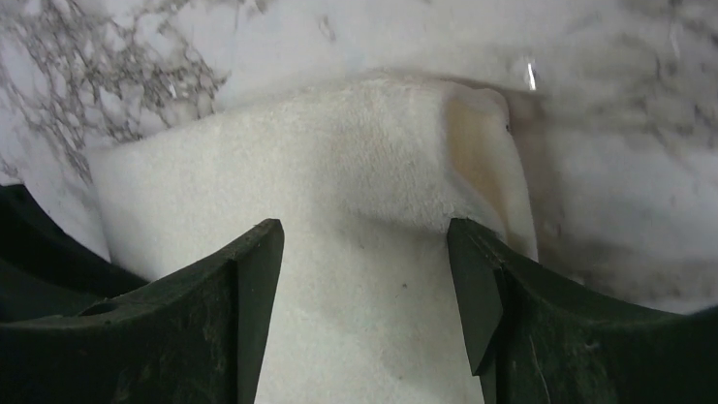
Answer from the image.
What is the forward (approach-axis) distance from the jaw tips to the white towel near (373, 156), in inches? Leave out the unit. 1.3
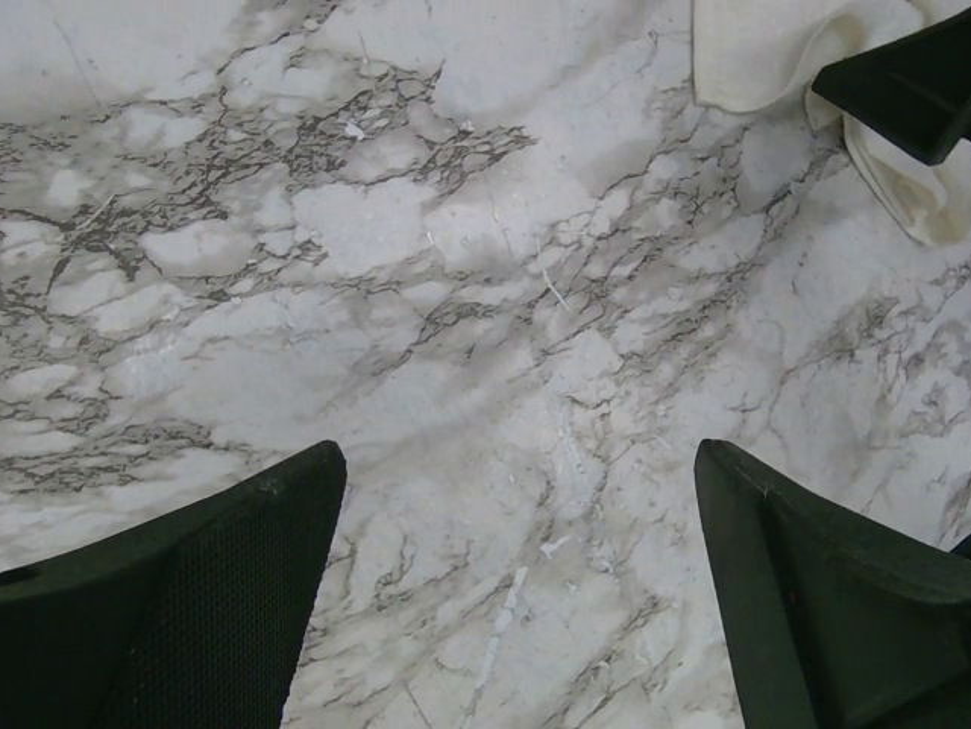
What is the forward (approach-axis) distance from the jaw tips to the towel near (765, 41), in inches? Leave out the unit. 13.5
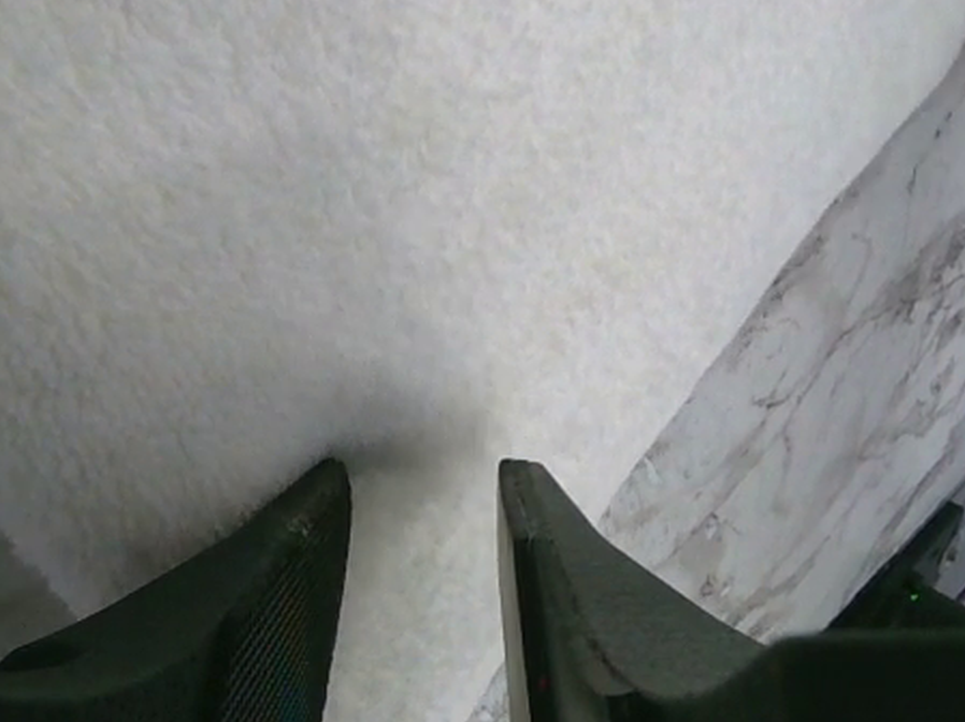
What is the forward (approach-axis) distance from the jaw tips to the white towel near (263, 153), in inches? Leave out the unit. 0.3
